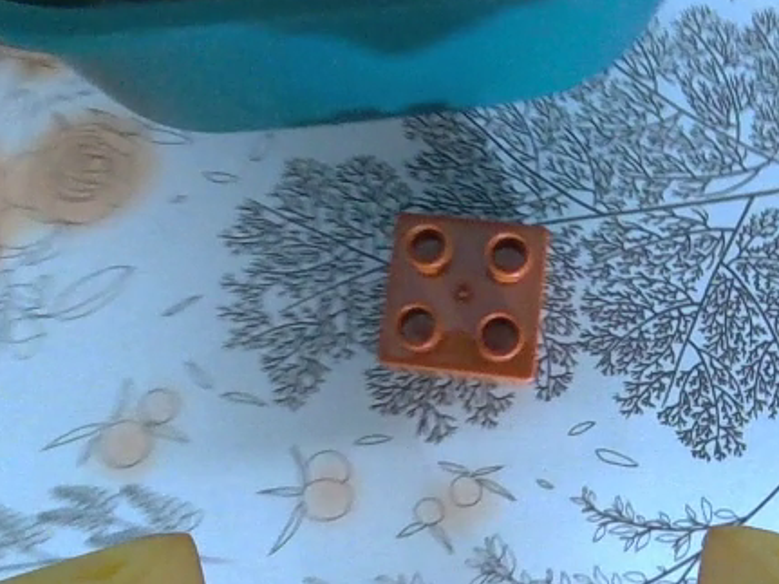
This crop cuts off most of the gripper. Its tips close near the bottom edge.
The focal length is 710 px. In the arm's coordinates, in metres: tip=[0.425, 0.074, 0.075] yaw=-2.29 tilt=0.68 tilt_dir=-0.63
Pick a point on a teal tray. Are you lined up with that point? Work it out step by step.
Teal tray: pixel (329, 28)
Where the gripper would land if it went straight down: (468, 529)
Gap right in the picture ≈ -0.017 m
Gap up in the picture ≈ 0.079 m
Picture right, in the arm's axes = (cos(yaw), sin(yaw)) = (cos(-2.29), sin(-2.29)) = (-0.659, -0.752)
Picture up, in the arm's axes = (-sin(yaw), cos(yaw)) = (0.752, -0.659)
Move = gap right * picture right + gap up * picture up = -0.017 * (-0.659, -0.752) + 0.079 * (0.752, -0.659) = (0.071, -0.039) m
Goal = tip + move = (0.425, 0.074) + (0.071, -0.039) = (0.496, 0.035) m
Length of the move = sqrt(0.071^2 + (-0.039)^2) = 0.081 m
Lined up (within 0.02 m)? 0.081 >= 0.02, so no
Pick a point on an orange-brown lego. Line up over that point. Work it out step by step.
Orange-brown lego: pixel (465, 297)
Where the gripper would land if it went straight down: (468, 529)
Gap right in the picture ≈ 0.001 m
Gap up in the picture ≈ 0.046 m
Picture right, in the arm's axes = (cos(yaw), sin(yaw)) = (cos(-2.29), sin(-2.29)) = (-0.659, -0.752)
Picture up, in the arm's axes = (-sin(yaw), cos(yaw)) = (0.752, -0.659)
Move = gap right * picture right + gap up * picture up = 0.001 * (-0.659, -0.752) + 0.046 * (0.752, -0.659) = (0.034, -0.031) m
Goal = tip + move = (0.425, 0.074) + (0.034, -0.031) = (0.459, 0.043) m
Length of the move = sqrt(0.034^2 + (-0.031)^2) = 0.046 m
Lined up before the move (within 0.02 m)? 0.046 >= 0.02, so no
